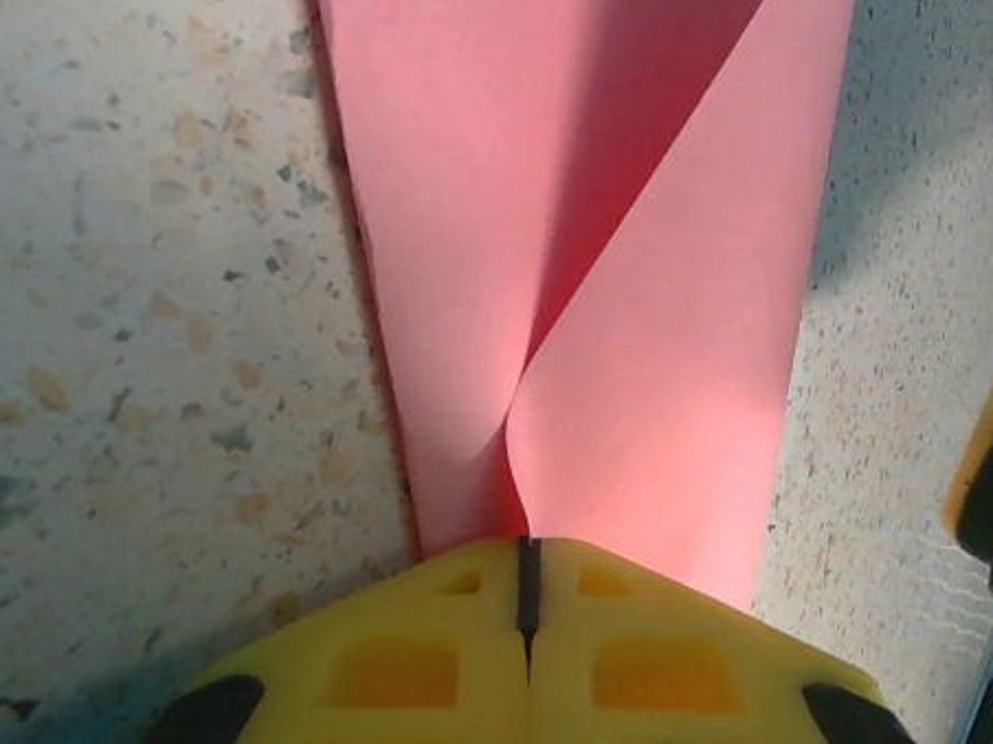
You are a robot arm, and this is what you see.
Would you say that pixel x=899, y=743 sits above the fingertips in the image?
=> No
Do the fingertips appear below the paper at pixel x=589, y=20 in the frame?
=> Yes
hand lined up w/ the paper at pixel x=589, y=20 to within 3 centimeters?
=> No
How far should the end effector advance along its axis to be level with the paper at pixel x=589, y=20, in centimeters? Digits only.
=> 2.7
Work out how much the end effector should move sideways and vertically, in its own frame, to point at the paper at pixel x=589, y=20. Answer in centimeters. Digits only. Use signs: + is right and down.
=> (0.6, -5.5)
